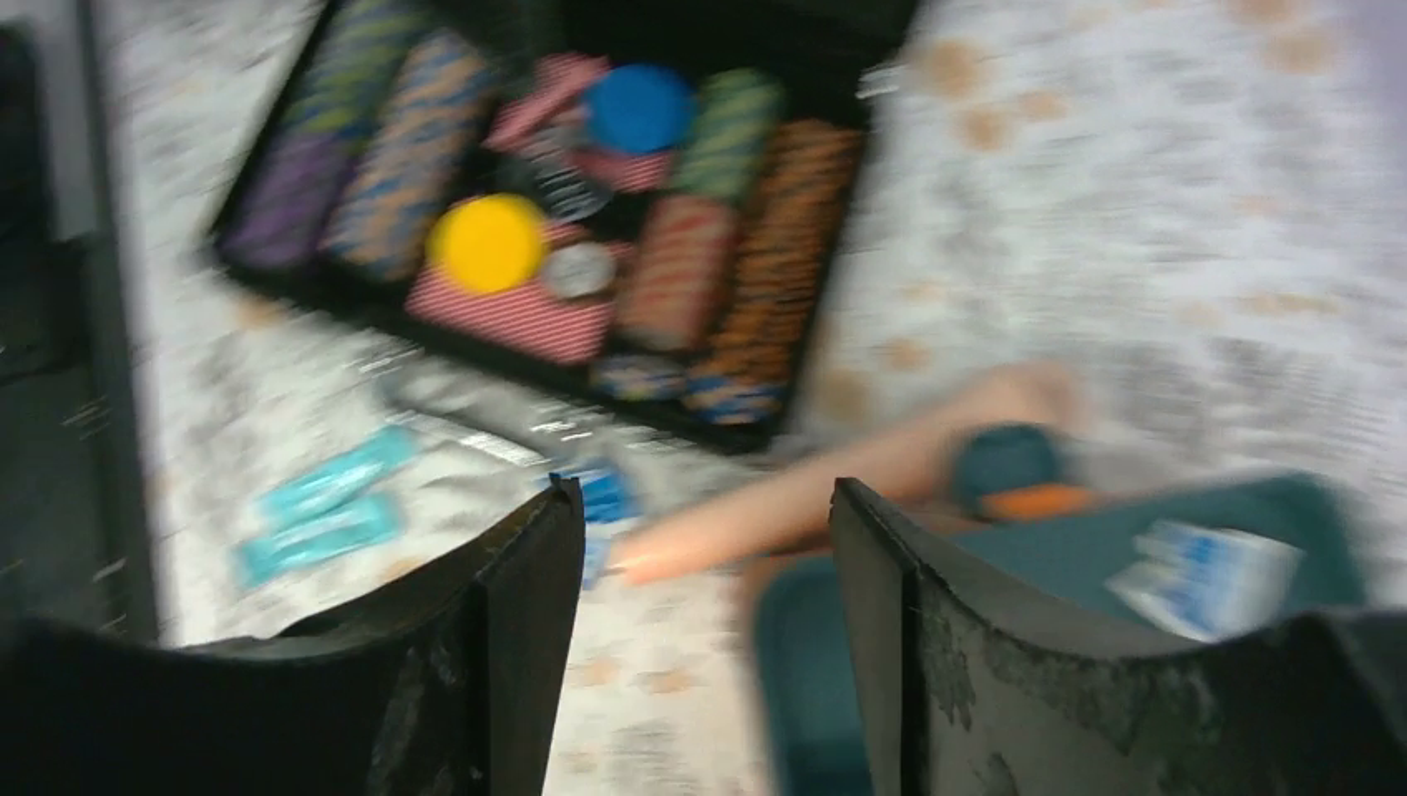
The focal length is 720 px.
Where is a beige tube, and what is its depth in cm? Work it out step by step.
Pixel: (759, 518)
Edge pixels: (632, 582), (1075, 381)
Size in pixels = sqrt((1075 - 632)^2 + (582 - 381)^2) = 486 px
Real size: about 22.8 cm
Depth = focal length * real size / size in pixels = 720 * 22.8 / 486 = 33.8 cm
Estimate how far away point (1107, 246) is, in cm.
39.6
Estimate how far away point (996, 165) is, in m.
0.40
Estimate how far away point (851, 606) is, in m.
0.13
